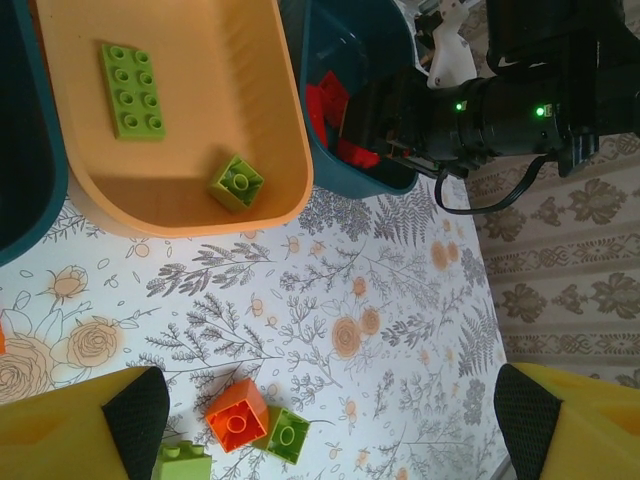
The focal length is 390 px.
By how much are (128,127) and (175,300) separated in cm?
12.1

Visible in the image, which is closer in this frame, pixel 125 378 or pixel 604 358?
pixel 125 378

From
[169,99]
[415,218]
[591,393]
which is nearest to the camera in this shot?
[591,393]

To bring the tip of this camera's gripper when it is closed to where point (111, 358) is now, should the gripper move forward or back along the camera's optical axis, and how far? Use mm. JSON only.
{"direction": "forward", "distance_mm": 144}

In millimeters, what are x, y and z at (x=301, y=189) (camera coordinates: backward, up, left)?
(-292, 38, 16)

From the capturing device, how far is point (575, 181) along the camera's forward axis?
581 mm

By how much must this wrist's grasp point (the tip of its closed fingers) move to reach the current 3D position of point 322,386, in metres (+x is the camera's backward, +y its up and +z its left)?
(-0.255, -0.096, 0.003)

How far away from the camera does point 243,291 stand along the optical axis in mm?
311

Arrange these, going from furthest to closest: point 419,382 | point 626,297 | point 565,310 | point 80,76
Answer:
point 565,310 → point 626,297 → point 419,382 → point 80,76

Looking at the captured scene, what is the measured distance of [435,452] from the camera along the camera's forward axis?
0.443 metres

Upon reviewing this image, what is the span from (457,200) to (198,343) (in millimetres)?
462

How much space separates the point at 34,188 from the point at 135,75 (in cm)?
11.8

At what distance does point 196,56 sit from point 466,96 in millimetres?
217

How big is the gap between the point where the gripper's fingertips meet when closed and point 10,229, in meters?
0.193

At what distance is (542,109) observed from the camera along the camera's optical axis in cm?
23.3

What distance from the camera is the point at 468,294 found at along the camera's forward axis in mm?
569

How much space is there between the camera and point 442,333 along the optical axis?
50.2cm

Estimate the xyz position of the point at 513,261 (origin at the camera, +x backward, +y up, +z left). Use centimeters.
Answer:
(-66.1, -3.5, -32.4)

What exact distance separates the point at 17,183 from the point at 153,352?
0.415 feet

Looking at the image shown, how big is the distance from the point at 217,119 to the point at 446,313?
374mm

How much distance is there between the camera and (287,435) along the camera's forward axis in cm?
29.4

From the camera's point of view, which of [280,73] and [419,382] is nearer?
[280,73]

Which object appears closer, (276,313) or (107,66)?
(107,66)

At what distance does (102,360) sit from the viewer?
234 millimetres

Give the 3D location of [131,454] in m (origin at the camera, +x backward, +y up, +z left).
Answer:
(-0.079, -0.044, 0.039)

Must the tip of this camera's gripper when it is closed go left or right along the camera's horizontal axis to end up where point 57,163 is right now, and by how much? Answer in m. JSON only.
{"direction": "left", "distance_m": 0.125}

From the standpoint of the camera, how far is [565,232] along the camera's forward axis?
599 mm
